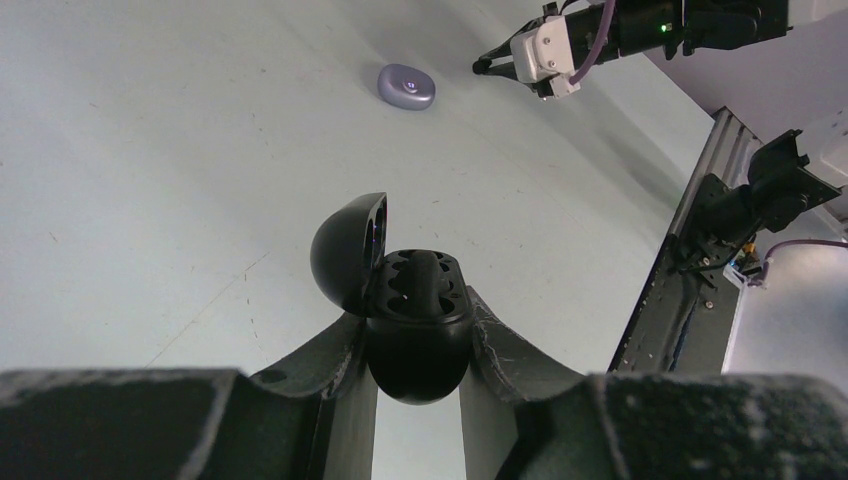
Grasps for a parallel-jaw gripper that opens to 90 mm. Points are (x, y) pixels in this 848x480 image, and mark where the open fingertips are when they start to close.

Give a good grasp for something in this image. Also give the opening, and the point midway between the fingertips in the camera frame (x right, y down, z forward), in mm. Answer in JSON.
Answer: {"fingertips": [[365, 82], [437, 98]], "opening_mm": 84, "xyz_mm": [-27, -165, 474]}

